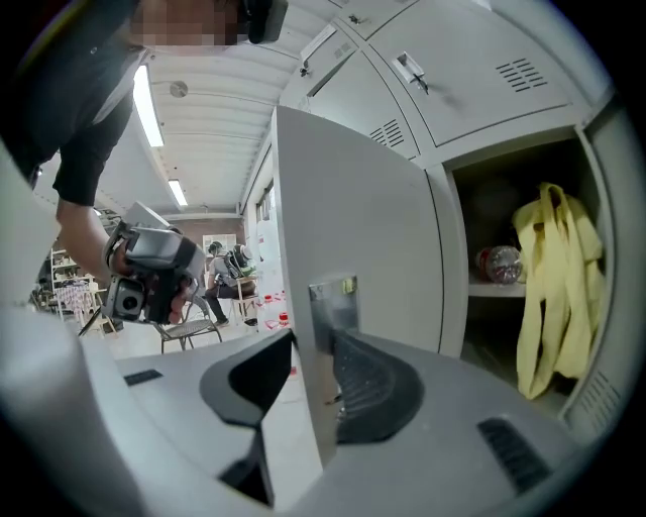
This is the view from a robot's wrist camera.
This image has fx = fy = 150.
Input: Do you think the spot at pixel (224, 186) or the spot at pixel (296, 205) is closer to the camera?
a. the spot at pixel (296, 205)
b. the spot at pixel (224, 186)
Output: a.
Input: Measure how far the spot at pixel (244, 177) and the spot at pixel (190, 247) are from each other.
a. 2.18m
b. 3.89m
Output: b.
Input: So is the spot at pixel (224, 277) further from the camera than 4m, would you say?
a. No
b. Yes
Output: a.
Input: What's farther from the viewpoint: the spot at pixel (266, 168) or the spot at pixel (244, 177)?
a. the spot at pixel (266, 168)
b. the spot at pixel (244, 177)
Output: b.
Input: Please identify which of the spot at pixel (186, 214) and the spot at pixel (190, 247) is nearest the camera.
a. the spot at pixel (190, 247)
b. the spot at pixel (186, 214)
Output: a.
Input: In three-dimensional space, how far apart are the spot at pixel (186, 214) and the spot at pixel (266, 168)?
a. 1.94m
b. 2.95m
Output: b.
